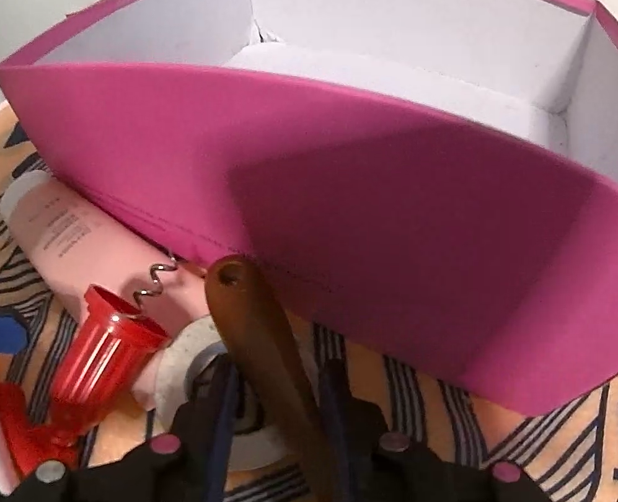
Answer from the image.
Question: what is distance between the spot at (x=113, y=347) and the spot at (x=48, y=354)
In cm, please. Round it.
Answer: 7 centimeters.

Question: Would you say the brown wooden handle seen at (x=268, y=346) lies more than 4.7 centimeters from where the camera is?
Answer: Yep.

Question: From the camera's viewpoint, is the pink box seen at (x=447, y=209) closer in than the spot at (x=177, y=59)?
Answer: Yep.

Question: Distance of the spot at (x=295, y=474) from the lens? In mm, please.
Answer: 114 millimeters.

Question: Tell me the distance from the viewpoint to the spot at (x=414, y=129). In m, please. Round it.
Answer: 0.06 meters.

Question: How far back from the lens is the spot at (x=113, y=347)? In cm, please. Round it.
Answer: 11 centimeters.

